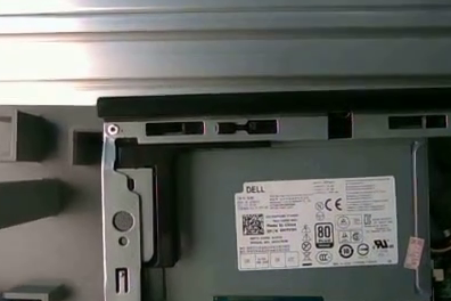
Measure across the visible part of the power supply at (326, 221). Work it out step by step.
Physical span ≈ 11.7 cm
Endpoints: (180, 226), (423, 219)
Span in the image = sqrt((423 - 180)^2 + (226 - 219)^2) = 243 px
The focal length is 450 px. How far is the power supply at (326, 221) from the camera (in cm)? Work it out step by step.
Distance from the camera = focal length * physical span / span in the image = 450 * 11.7 / 243 = 21.7 cm
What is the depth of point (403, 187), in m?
0.217
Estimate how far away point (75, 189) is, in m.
0.371
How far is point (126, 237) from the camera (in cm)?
20.4
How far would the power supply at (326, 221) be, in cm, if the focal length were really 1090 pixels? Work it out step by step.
Distance from the camera = focal length * physical span / span in the image = 1090 * 11.7 / 243 = 52.5 cm
